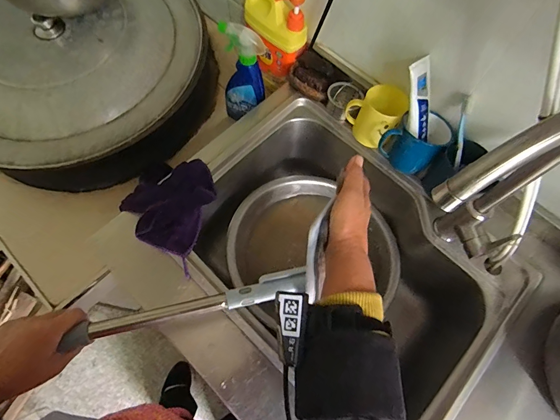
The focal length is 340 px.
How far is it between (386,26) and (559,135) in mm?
401

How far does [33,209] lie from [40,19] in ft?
1.27

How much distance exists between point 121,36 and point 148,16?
8.8 centimetres

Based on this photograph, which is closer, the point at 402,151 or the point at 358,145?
the point at 402,151

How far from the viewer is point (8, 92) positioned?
649 millimetres

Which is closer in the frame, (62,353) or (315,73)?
(62,353)

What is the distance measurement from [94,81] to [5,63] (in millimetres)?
192

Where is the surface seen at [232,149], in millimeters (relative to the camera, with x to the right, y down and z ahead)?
(-94, -120, 666)

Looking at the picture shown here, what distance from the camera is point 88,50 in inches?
26.95

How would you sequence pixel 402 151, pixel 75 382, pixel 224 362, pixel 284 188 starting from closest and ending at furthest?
pixel 224 362 → pixel 402 151 → pixel 284 188 → pixel 75 382

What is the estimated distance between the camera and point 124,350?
1.26 meters

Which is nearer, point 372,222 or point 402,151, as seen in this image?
point 402,151

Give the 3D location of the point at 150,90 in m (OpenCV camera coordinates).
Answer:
(-0.270, -0.250, 0.697)

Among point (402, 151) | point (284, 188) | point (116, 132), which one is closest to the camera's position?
point (402, 151)

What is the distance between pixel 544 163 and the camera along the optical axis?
0.39m

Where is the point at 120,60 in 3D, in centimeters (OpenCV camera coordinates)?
(-32.9, -30.8, 69.1)

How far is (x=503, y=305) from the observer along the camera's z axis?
0.57 m

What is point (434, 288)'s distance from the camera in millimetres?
726

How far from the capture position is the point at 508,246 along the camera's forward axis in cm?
54.4

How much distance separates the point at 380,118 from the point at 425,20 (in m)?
0.16

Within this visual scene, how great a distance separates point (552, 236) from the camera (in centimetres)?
58.5

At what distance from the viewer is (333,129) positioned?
27.76 inches

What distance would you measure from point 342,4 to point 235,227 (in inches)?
18.05
